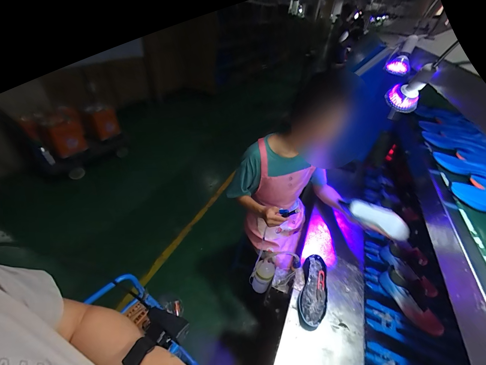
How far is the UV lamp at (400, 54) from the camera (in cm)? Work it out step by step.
Edges: (418, 36), (391, 74)
True size ~ 17.3 cm
Size in the image = sqrt((418 - 391)**2 + (74 - 36)**2) = 47 px
Focal length ~ 220 px
Depth = focal length * true size / size in the image = 220 * 17.3 / 47 = 81.0 cm
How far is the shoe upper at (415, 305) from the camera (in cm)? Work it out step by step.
Edges: (389, 268), (442, 335)
True size ~ 30.4 cm
Size in the image = sqrt((442 - 389)**2 + (335 - 268)**2) = 85 px
Depth = focal length * true size / size in the image = 220 * 30.4 / 85 = 78.7 cm
